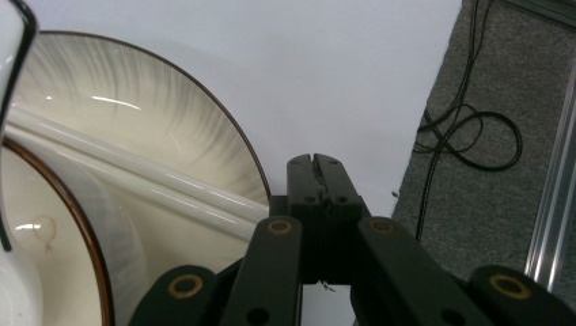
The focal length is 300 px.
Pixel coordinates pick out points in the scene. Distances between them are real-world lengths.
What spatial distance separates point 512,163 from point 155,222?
996 millimetres

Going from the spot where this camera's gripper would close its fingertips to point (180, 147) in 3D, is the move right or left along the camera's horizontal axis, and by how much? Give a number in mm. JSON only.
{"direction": "left", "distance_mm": 59}

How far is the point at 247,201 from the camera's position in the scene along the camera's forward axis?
0.413 ft

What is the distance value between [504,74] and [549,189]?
0.356 m

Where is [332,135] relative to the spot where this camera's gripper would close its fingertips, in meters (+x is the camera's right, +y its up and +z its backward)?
(0.014, 0.021, -0.041)

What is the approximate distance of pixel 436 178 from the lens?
0.816 m

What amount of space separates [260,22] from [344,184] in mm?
114

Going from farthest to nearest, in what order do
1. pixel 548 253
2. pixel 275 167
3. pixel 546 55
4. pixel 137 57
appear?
pixel 546 55, pixel 548 253, pixel 275 167, pixel 137 57

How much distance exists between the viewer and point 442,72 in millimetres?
861

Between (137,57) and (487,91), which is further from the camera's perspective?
(487,91)

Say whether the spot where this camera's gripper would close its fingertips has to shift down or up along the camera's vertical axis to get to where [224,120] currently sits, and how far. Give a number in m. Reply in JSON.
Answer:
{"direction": "up", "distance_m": 0.024}

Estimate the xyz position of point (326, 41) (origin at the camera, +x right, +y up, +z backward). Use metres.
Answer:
(0.021, 0.066, -0.161)

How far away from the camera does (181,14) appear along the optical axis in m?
0.159

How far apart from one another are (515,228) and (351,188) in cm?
96.8

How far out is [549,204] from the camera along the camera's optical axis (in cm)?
82.5

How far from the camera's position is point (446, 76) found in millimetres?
860

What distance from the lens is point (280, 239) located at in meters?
0.067

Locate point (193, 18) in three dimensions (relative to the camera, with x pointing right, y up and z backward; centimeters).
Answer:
(-5.1, 7.8, -15.9)

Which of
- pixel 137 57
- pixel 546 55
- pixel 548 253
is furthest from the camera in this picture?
pixel 546 55

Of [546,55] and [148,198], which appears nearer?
[148,198]

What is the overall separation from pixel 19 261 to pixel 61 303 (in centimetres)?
2.9

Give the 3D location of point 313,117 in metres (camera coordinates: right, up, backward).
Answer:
(0.013, 0.023, -0.154)

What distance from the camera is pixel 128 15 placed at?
0.157m

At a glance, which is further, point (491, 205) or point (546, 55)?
point (546, 55)

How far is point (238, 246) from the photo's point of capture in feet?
0.425

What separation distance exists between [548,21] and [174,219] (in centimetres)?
123.4

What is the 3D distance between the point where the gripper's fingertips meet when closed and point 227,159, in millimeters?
39
